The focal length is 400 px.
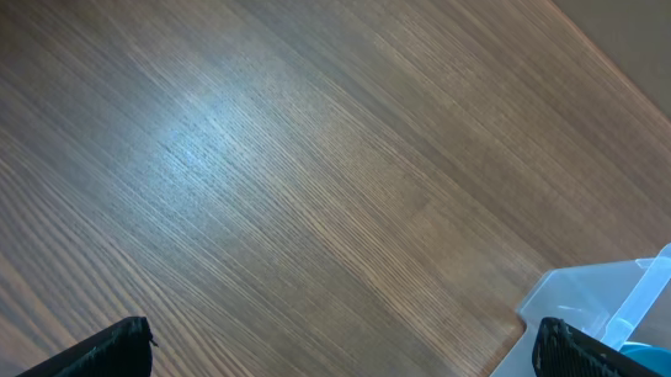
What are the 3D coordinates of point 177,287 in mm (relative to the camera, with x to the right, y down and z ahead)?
(-131, 83, 335)

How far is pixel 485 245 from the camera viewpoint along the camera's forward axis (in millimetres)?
385

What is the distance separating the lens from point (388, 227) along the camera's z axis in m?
0.373

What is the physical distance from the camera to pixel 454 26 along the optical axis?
0.426 m

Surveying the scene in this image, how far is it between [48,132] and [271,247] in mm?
211

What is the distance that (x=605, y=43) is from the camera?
0.450 meters

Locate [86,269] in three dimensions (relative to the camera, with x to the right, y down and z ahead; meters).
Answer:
(-0.202, 0.066, 0.326)

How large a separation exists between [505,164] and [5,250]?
17.71 inches

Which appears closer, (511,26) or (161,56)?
(161,56)

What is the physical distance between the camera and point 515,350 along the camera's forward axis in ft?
1.205

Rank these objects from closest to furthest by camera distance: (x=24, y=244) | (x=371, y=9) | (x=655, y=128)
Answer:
(x=24, y=244) < (x=371, y=9) < (x=655, y=128)

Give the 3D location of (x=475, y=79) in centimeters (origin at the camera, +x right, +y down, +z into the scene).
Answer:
(14.8, -11.5, 41.8)

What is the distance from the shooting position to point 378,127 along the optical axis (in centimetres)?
39.0

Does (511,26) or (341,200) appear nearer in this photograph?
(341,200)

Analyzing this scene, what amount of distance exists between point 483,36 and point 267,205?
0.292 m

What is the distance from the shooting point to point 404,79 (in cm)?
40.4

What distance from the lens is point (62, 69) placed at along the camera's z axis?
35.3 cm

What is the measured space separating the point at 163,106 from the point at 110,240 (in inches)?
4.88

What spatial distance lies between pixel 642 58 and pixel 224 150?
0.475 metres

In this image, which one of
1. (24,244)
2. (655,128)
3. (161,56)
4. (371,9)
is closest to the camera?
(24,244)

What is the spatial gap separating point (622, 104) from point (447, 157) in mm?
228

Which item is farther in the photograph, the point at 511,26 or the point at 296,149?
the point at 511,26

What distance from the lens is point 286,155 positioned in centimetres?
37.0
